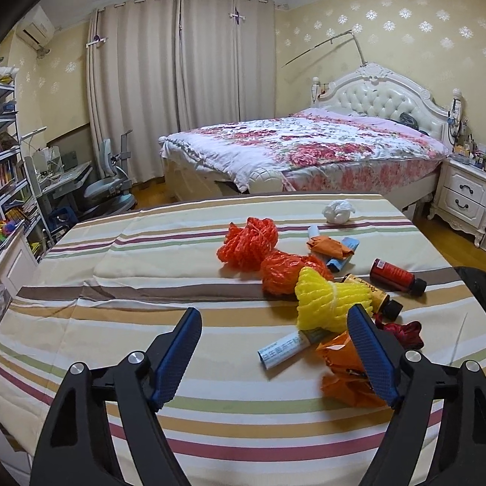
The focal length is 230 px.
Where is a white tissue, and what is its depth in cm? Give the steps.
Pixel: (338, 211)
Opposite edges: (330, 203), (346, 222)
Apparent size = sqrt((346 - 330)**2 + (222 - 203)**2) = 25 px
Actual size ~ 3.8 cm
Depth = focal length * actual size / apparent size = 230 * 3.8 / 25 = 35.0 cm
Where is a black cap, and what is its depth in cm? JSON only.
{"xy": [419, 286], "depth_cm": 22.1}
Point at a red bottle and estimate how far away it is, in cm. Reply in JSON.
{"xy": [383, 272], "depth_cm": 24.1}
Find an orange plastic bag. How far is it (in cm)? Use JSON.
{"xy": [348, 385], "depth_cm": 14.2}
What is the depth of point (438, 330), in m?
0.187
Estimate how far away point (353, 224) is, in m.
0.358
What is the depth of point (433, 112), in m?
1.412
